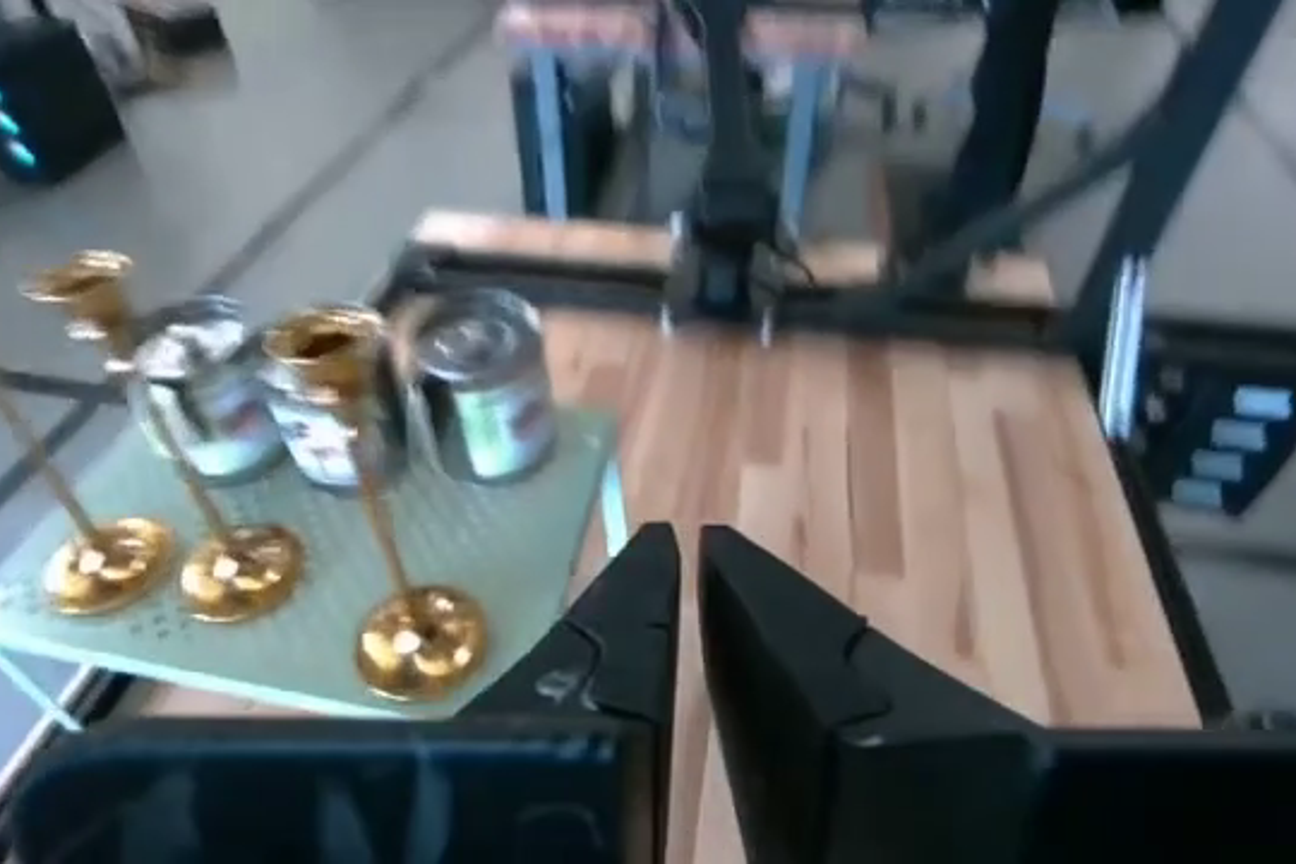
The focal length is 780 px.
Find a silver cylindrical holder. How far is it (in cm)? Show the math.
Location: (1126, 313)
Edges: (1113, 440), (1133, 256)
Size in the image = √((1133 − 1113)² + (440 − 256)²) = 185 px
Physical size ≈ 16.7 cm
Distance = focal length × physical size / size in the image = 780 × 16.7 / 185 = 70.4 cm
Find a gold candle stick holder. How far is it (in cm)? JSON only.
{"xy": [423, 627], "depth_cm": 39.1}
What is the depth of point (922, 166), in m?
2.885
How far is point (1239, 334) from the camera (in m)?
0.774
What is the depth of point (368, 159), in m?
3.039
